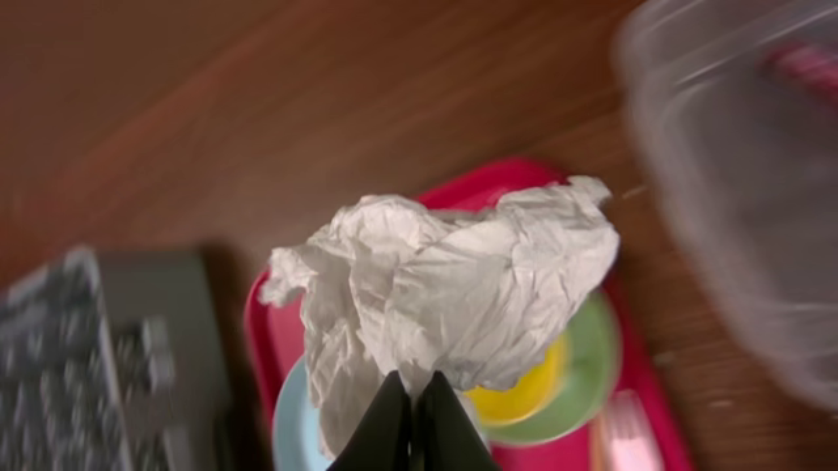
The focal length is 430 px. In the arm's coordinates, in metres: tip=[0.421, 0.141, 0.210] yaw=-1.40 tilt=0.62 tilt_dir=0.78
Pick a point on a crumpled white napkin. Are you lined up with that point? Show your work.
Crumpled white napkin: at (445, 283)
Spot straight below the gripper: (446, 367)
Error right in the picture ≈ -0.001 m
Error up in the picture ≈ 0.023 m
Picture right, in the arm's axes = (cos(yaw), sin(yaw)) = (cos(-1.40), sin(-1.40)) = (0.170, -0.985)
Picture up, in the arm's axes = (-sin(yaw), cos(yaw)) = (0.985, 0.170)
Move = error right · picture right + error up · picture up = -0.001 · (0.170, -0.985) + 0.023 · (0.985, 0.170) = (0.022, 0.005) m
Target = tip + move = (0.421, 0.141) + (0.022, 0.005) = (0.443, 0.146) m
Length of the move = √(0.022² + 0.005²) = 0.023 m
Lined up (within 0.02 m)? 0.023 ≥ 0.02, so no
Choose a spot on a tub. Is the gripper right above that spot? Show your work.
Tub: at (799, 66)
Spot straight below the gripper: (446, 367)
Error right in the picture ≈ 0.149 m
Error up in the picture ≈ 0.143 m
Picture right, in the arm's axes = (cos(yaw), sin(yaw)) = (cos(-1.40), sin(-1.40)) = (0.170, -0.985)
Picture up, in the arm's axes = (-sin(yaw), cos(yaw)) = (0.985, 0.170)
Move = error right · picture right + error up · picture up = 0.149 · (0.170, -0.985) + 0.143 · (0.985, 0.170) = (0.166, -0.122) m
Target = tip + move = (0.421, 0.141) + (0.166, -0.122) = (0.587, 0.019) m
Length of the move = √(0.166² + (-0.122)²) = 0.206 m
Lined up (within 0.02 m)? 0.206 ≥ 0.02, so no
